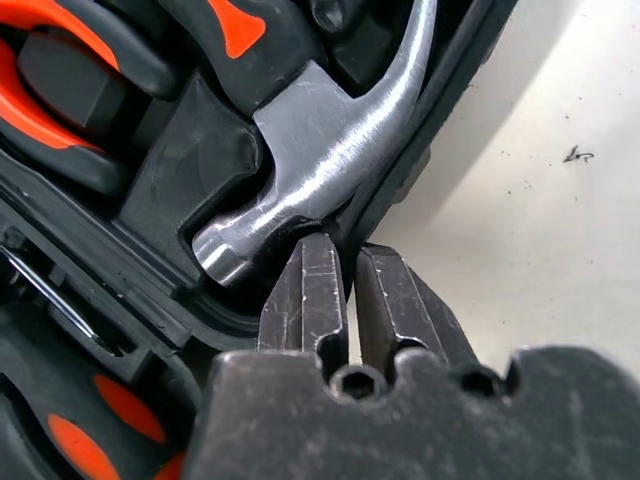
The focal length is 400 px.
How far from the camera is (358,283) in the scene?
0.287ft

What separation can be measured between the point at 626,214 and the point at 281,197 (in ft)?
0.358

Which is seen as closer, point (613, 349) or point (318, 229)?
point (318, 229)

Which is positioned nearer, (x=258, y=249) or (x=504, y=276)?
(x=258, y=249)

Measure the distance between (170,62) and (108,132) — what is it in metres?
0.028

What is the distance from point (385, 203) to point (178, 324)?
0.205 feet

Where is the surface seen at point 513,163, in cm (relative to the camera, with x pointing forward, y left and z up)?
(12.9, -6.5, 2.4)

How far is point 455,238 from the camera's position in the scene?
13.7 centimetres

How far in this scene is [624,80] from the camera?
116mm

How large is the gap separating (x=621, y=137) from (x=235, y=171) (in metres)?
0.116

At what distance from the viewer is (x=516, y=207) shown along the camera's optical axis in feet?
0.427

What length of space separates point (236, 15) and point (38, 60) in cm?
7.2

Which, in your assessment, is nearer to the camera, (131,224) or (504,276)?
(131,224)

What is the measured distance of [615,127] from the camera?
0.390 ft

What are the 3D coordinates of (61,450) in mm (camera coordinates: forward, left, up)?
(114, 74, -63)

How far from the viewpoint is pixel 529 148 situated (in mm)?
127

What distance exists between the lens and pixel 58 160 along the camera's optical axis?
10.8 cm

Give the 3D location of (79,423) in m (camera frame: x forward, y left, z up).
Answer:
(0.103, 0.062, -0.050)

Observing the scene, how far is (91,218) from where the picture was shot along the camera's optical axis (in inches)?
4.11

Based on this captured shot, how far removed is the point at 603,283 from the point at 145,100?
0.503 feet

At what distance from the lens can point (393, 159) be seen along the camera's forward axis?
8.9 cm
